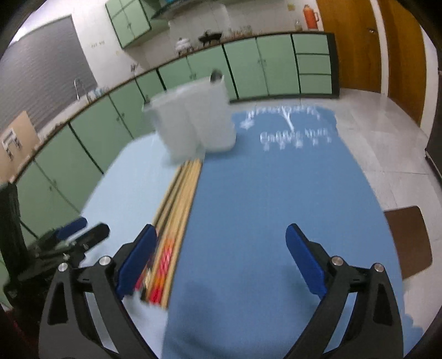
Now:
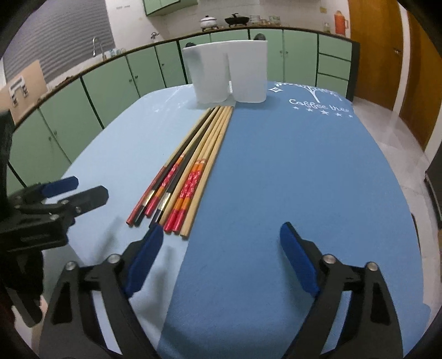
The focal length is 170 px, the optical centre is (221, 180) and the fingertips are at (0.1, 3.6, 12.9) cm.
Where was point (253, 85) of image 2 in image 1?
[220, 132]
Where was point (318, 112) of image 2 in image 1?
[291, 146]
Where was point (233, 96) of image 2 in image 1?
[203, 145]
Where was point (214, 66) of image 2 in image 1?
[177, 126]
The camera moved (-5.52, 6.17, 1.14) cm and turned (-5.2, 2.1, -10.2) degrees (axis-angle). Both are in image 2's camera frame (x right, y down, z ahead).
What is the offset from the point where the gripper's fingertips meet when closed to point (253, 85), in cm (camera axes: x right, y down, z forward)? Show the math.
Same point in image 1: (220, 132)
Lens distortion: too large to triangulate
Depth ≈ 26.7 cm
Right of the camera ≈ 5.7 cm
Down from the camera ≈ -17.1 cm
From the fingertips = (right, down, depth) − fingertips = (5.7, -17.1, 26.7) − (0.1, 3.6, 12.9) = (5.6, -20.7, 13.8) cm
Between the fingers? no
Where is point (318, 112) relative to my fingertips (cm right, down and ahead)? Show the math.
Same point in image 1: (291, 146)
Lens distortion: too large to triangulate
Depth ≈ 25.0 cm
Right of the camera ≈ 17.2 cm
Down from the camera ≈ -12.2 cm
From the fingertips = (right, down, depth) − fingertips = (17.2, -12.2, 25.0) − (0.1, 3.6, 12.9) = (17.1, -15.8, 12.1) cm
Between the fingers? no
